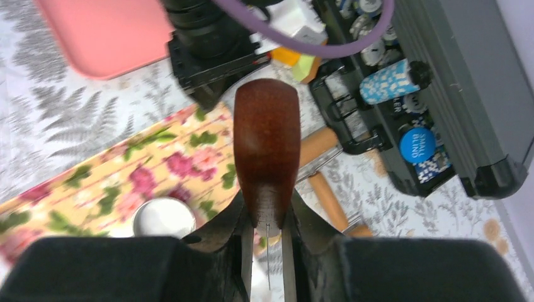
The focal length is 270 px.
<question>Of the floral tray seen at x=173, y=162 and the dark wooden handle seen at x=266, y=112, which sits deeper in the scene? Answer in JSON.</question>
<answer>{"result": "floral tray"}</answer>
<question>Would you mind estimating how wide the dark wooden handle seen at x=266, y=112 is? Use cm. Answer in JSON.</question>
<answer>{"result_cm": 1.5}</answer>
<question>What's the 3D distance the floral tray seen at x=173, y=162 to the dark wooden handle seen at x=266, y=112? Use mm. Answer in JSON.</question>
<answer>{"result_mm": 315}</answer>
